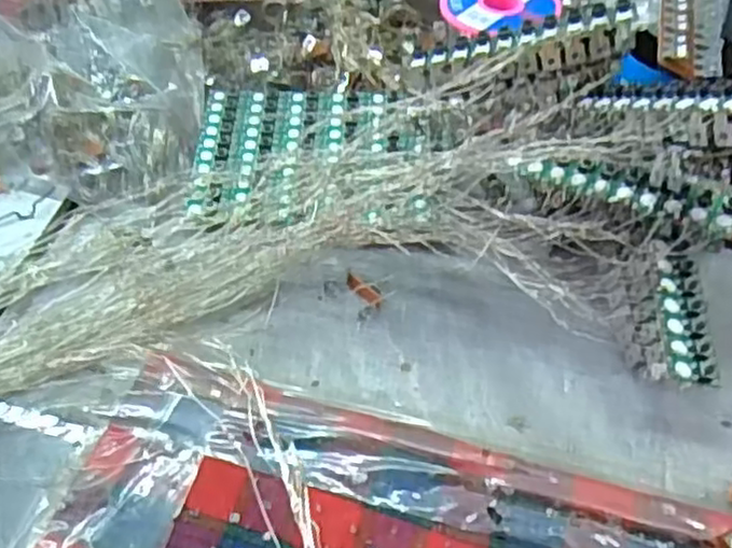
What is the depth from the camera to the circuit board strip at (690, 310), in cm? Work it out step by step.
Edge pixels: (671, 251), (696, 385)
Actual span across the view ~ 5.3 cm
Span in pixels = sqrt((696 - 671)**2 + (385 - 251)**2) = 136 px
Focal length ~ 750 px
Depth = focal length * actual span / span in pixels = 750 * 5.3 / 136 = 29.2 cm
